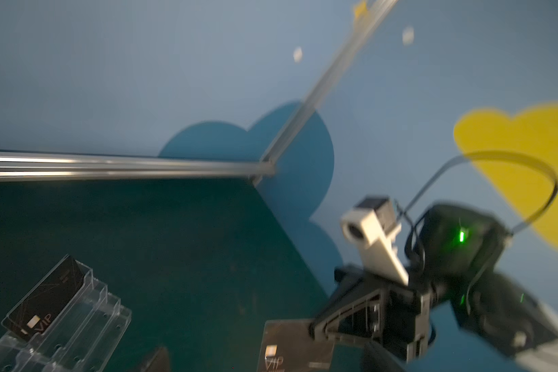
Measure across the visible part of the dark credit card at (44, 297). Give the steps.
Real size ≈ 4.0 cm
Opposite edges: (34, 287), (59, 313)
Size in the image = sqrt((59 - 34)^2 + (313 - 287)^2) = 36 px
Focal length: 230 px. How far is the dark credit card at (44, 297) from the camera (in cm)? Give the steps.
Depth = focal length * real size / size in the image = 230 * 4.0 / 36 = 25.6 cm
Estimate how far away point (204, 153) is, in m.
0.62
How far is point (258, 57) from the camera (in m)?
0.48
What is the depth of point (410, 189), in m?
0.60
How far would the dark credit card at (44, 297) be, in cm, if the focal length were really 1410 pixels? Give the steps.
Depth = focal length * real size / size in the image = 1410 * 4.0 / 36 = 156.7 cm
